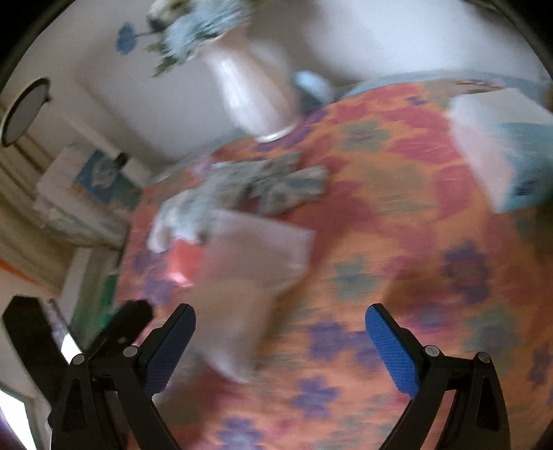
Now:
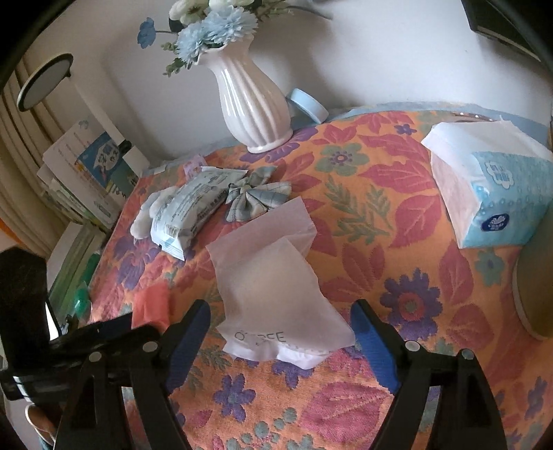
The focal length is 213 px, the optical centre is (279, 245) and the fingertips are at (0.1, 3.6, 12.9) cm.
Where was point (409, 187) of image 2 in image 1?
[438, 158]
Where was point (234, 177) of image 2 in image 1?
[254, 169]
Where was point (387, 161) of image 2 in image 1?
[409, 134]
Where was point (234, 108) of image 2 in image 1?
[237, 99]
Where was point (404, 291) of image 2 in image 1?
[457, 260]
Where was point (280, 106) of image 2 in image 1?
[285, 91]
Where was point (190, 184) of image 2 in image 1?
[208, 185]
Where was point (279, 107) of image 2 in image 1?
[285, 91]
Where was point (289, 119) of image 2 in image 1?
[296, 102]
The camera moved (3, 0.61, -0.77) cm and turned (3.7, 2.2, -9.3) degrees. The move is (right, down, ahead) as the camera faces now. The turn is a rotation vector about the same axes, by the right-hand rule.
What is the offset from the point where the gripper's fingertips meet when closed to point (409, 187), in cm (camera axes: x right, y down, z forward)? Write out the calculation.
Match in image 1: (438, 158)
Lens distortion: too large to triangulate
Depth by eye: about 15.0 cm
Right of the camera: about 10.9 cm
Down from the camera: about -4.9 cm
Offset = (right, down, depth) - fingertips = (10.9, -4.9, 15.0) - (0.1, 3.6, 12.9) = (10.8, -8.5, 2.1) cm
If I closed now, would that point be between the fingertips? no
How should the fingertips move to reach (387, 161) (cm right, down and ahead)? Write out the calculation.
Match in image 1: (409, 134)
Lens distortion: too large to triangulate
Depth by eye: about 17.7 cm
Right of the camera: about 10.6 cm
Down from the camera: about -8.2 cm
Offset = (right, down, depth) - fingertips = (10.6, -8.2, 17.7) - (0.1, 3.6, 12.9) = (10.5, -11.8, 4.8) cm
If I closed now, would that point be between the fingertips? no
